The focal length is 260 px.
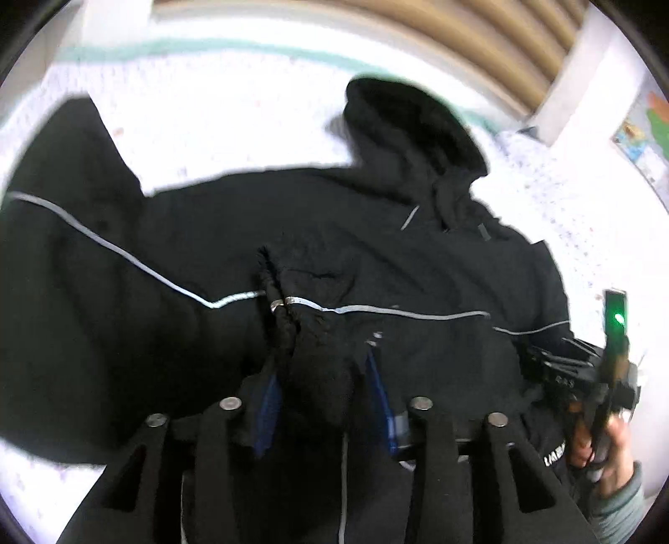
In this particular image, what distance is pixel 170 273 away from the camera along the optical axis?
144 millimetres

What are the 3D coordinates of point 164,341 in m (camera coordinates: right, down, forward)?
(-0.093, 0.030, 0.120)

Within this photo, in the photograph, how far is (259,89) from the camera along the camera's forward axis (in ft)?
1.000

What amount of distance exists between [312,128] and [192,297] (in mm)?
269

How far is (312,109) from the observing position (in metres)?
0.315

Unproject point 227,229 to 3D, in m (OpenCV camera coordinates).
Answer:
(-0.075, -0.041, 0.174)

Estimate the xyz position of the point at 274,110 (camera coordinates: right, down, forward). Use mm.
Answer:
(-77, -243, 289)

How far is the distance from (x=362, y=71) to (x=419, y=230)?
0.480 metres

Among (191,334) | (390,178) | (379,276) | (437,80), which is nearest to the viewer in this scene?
(191,334)

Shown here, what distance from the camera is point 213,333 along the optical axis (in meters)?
0.136

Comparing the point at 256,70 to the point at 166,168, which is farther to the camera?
the point at 256,70

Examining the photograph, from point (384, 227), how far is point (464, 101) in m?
0.833

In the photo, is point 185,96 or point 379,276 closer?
point 379,276

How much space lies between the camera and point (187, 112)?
24.3 cm

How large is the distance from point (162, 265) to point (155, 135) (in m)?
0.205

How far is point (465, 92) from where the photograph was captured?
601 mm

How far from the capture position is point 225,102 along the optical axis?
0.887ft

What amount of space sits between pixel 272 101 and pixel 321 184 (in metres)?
0.203

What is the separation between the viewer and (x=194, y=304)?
0.141m

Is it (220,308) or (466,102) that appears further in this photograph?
(466,102)

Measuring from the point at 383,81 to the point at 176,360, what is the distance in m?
0.388

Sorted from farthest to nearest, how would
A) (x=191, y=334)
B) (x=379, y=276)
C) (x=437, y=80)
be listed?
1. (x=437, y=80)
2. (x=379, y=276)
3. (x=191, y=334)

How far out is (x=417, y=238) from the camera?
0.774 feet
